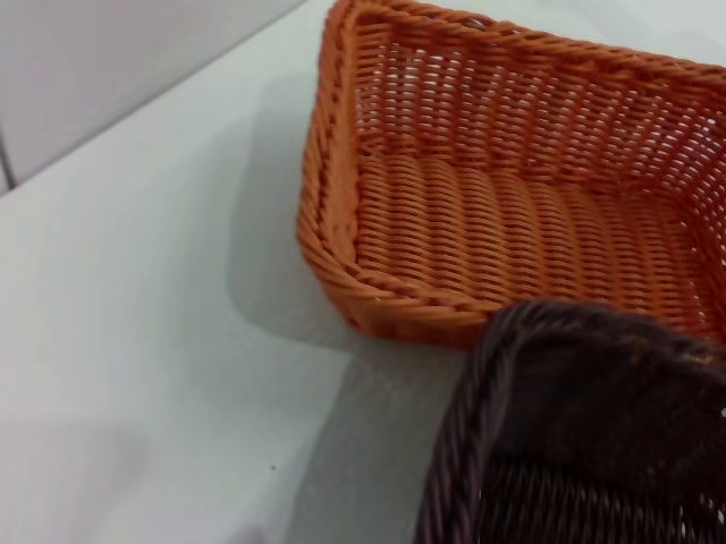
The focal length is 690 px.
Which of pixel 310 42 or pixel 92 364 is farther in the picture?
pixel 310 42

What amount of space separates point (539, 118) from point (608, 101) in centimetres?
4.3

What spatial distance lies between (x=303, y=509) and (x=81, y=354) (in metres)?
0.133

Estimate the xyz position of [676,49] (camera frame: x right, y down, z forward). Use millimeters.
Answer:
(266, -187, 578)

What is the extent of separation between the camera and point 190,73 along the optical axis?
1.448 ft

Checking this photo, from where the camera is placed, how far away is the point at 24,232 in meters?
0.372

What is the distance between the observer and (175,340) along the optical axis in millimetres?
357

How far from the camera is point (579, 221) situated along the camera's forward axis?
44.4 centimetres

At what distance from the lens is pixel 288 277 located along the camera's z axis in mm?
393

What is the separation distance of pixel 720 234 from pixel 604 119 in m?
0.103

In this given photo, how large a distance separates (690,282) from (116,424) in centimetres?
34.4

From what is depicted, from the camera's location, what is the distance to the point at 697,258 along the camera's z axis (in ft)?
1.462

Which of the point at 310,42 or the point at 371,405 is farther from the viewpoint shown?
the point at 310,42

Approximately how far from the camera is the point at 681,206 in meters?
0.463

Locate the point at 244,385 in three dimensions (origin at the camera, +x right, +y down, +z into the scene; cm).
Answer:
(-5.7, 5.7, 35.2)

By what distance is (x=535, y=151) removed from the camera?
1.483 ft

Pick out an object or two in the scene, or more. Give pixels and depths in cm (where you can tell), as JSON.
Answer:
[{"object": "table", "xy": [137, 341], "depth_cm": 35.4}, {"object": "orange basket", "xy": [511, 193], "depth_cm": 44.6}, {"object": "brown basket", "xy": [567, 443]}]
